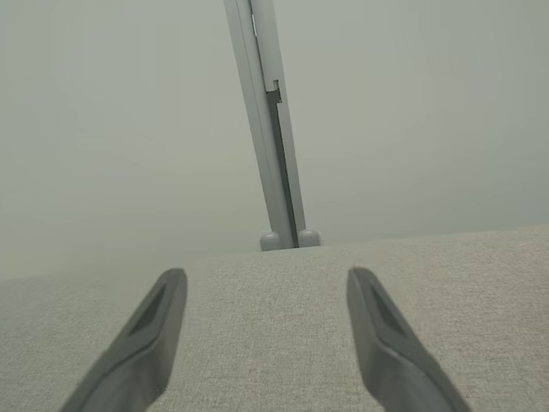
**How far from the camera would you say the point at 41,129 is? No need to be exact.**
73 centimetres.

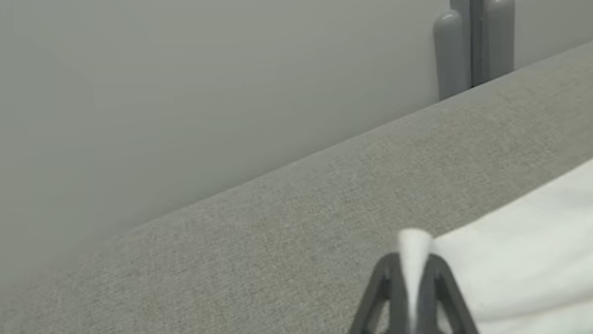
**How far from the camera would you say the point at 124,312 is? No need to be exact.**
30 centimetres.

